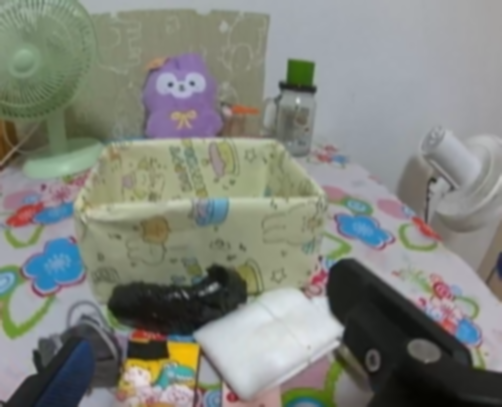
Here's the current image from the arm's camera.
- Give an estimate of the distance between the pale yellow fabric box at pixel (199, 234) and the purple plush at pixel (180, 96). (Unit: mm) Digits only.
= 406
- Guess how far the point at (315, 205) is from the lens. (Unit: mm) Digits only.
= 256
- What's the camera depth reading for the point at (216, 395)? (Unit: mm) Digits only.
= 200
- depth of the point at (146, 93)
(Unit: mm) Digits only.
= 590
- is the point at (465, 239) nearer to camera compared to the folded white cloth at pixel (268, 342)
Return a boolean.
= false
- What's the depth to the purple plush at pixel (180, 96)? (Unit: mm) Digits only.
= 572
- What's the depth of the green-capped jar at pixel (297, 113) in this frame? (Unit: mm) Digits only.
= 603
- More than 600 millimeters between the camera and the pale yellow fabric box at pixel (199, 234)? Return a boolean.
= false
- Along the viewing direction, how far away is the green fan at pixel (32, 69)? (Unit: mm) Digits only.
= 373
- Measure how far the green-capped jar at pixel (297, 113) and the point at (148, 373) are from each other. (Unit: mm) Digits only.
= 527
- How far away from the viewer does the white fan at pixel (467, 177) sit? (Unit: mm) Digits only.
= 713
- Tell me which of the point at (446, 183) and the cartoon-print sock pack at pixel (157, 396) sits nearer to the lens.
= cartoon-print sock pack at pixel (157, 396)
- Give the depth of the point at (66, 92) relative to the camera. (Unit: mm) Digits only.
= 435
